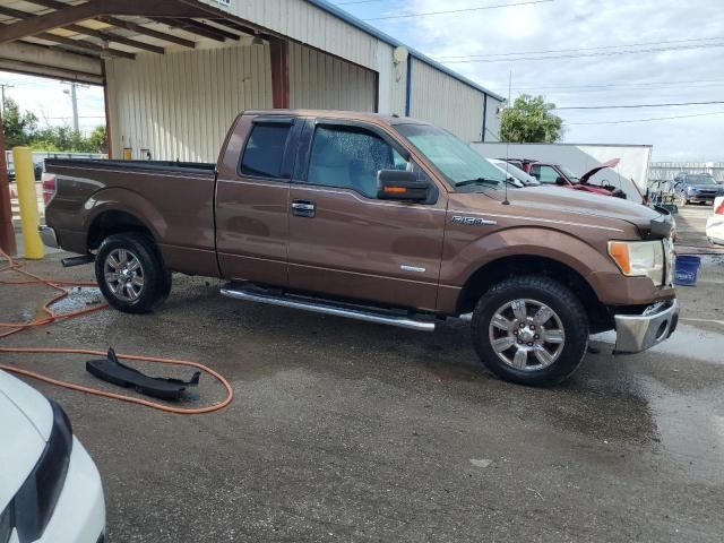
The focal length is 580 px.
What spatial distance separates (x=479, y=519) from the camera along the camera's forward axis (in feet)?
9.17

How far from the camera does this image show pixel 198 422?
3705 millimetres

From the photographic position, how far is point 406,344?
213 inches

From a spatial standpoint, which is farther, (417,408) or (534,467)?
(417,408)

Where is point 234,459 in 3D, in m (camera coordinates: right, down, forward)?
(-0.72, 1.06, 3.28)

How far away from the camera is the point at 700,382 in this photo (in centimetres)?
470

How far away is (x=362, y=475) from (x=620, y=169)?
66.2ft

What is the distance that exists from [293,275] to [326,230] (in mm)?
529

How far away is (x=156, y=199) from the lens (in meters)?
5.56

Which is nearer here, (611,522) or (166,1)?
(611,522)

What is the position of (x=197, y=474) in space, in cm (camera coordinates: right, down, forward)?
(-88, 109, 312)

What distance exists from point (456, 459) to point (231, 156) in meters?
3.35

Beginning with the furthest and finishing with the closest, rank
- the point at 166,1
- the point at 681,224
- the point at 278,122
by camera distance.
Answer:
the point at 681,224, the point at 166,1, the point at 278,122

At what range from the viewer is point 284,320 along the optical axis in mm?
6000

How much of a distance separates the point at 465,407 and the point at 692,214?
22.9 m

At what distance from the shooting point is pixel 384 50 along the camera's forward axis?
12.8 meters

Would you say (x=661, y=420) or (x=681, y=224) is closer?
(x=661, y=420)

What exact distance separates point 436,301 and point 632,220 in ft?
5.01

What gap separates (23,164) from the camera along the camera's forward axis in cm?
898

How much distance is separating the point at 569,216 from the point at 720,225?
754 cm

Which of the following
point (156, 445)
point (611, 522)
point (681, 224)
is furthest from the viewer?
point (681, 224)

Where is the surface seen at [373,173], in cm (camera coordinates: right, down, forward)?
(10, -80, 480)

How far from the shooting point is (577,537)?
2.68 m
